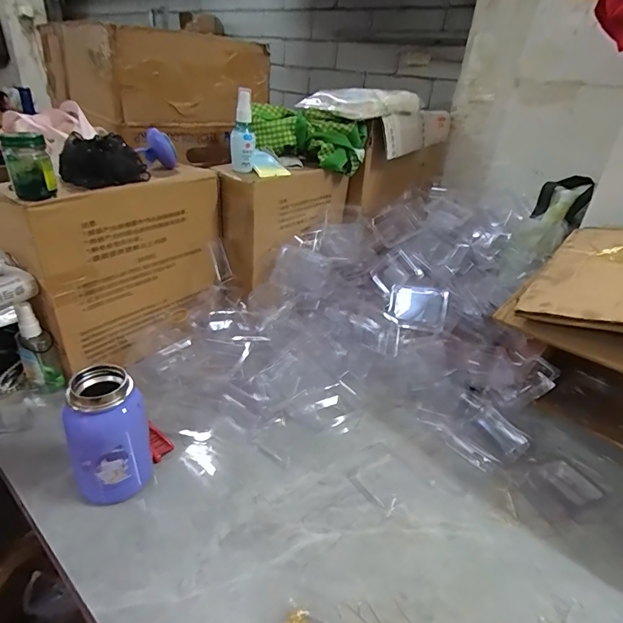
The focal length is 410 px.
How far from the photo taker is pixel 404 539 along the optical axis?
43.8 cm

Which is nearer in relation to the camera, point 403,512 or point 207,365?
point 403,512

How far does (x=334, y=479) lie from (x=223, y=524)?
138mm

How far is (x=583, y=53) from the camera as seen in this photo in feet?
2.672

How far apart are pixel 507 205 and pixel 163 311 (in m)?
0.723

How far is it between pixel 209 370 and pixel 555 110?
0.904m

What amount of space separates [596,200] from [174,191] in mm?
769

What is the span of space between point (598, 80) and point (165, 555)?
3.605 ft

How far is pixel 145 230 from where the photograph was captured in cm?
59.5

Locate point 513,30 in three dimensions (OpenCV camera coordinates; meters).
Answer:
(0.433, -0.602, 0.870)

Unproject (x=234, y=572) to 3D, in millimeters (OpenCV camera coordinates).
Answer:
(-75, 253, 393)

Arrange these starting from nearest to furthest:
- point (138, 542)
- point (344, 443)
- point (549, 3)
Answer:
point (138, 542) → point (344, 443) → point (549, 3)

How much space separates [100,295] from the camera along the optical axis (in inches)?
22.67

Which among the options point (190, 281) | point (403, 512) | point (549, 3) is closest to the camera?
point (403, 512)

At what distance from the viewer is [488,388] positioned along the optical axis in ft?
1.994

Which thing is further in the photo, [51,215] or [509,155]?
[509,155]

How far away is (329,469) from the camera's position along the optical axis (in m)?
0.506

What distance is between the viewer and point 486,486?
19.82 inches

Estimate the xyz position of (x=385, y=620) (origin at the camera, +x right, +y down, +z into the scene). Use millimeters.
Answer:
(67, 281, 368)

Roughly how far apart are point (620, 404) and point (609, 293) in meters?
0.257

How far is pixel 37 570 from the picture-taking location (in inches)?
24.61

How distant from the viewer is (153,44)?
751 millimetres

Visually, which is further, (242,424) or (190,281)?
(190,281)
